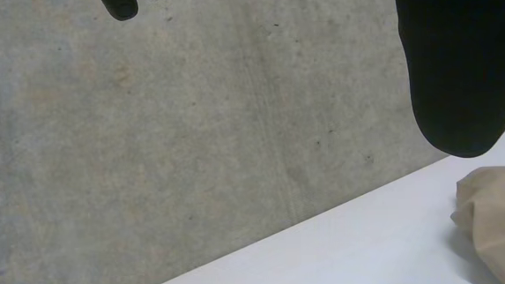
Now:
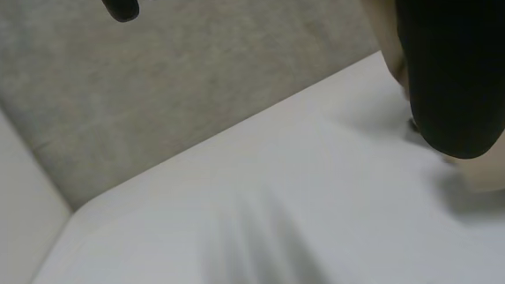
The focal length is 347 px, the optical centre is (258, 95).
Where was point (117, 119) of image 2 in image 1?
[86, 250]
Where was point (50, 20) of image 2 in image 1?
[40, 144]
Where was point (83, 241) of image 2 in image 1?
out of view
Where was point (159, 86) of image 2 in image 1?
[137, 219]
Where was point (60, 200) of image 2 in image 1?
out of view
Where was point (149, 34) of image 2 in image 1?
[136, 167]
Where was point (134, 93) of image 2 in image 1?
[109, 224]
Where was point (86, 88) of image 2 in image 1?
[61, 215]
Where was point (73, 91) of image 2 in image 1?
[46, 217]
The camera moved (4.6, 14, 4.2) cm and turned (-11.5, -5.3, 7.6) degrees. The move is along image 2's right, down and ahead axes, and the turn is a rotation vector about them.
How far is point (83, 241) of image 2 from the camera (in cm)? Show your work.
Match in image 1: out of view, so can't triangulate
Estimated depth ~ 52.9 cm
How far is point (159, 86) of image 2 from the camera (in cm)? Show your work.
Match in image 1: (137, 219)
Lens distortion: small
With the camera's turn undone = (137, 219) rotated by (11.5, 5.3, -7.6) degrees = (189, 154)
Parallax in y = 154 - 86 = 68 px
Pixels from centre = 154 - 95 = 59 px
Depth = (focal length * move down - pixels from centre * move ahead) / parallax = (347 * 14 - 59 * 4.2) / 68 = (4858 - 247.8) / 68 = 4610.2 / 68 = 67.8 cm
